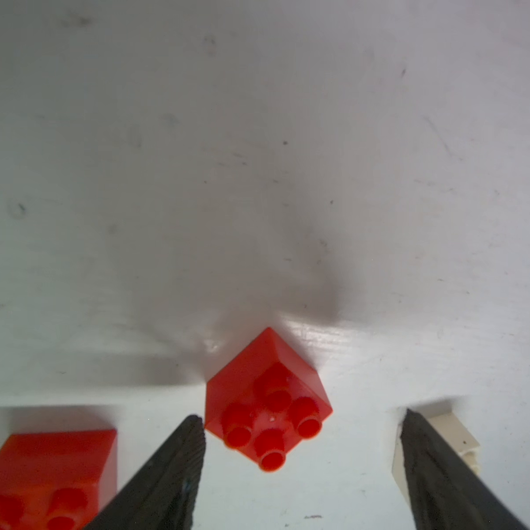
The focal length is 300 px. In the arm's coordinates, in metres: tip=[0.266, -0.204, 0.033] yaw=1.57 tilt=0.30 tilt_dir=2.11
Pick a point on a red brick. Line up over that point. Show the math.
Red brick: pixel (266, 404)
Where the gripper would land: (302, 419)
Offset right in the image: about -0.012 m
Offset up in the image: about 0.007 m
Image right, in the arm's axes = (cos(yaw), sin(yaw)) = (cos(1.57), sin(1.57)) = (0.001, 1.000)
Image up, in the arm's axes = (-sin(yaw), cos(yaw)) = (-1.000, 0.001)
Move = offset right * image right + offset up * image up = -0.012 * (0.001, 1.000) + 0.007 * (-1.000, 0.001) = (-0.007, -0.012) m
New position = tip + move = (0.266, -0.204) + (-0.007, -0.012) = (0.259, -0.216) m
Length of the move = sqrt((-0.007)^2 + (-0.012)^2) = 0.014 m
Lined up before the move (within 0.02 m)? 0.014 < 0.02, so yes
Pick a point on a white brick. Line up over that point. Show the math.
White brick: pixel (459, 435)
Where the gripper would land: (302, 419)
Offset right in the image: about 0.080 m
Offset up in the image: about -0.041 m
Image right, in the arm's axes = (cos(yaw), sin(yaw)) = (cos(1.57), sin(1.57)) = (0.001, 1.000)
Image up, in the arm's axes = (-sin(yaw), cos(yaw)) = (-1.000, 0.001)
Move = offset right * image right + offset up * image up = 0.080 * (0.001, 1.000) + (-0.041) * (-1.000, 0.001) = (0.041, 0.080) m
New position = tip + move = (0.266, -0.204) + (0.041, 0.080) = (0.307, -0.124) m
Length of the move = sqrt(0.041^2 + 0.080^2) = 0.090 m
Lined up before the move (within 0.02 m)? 0.090 >= 0.02, so no
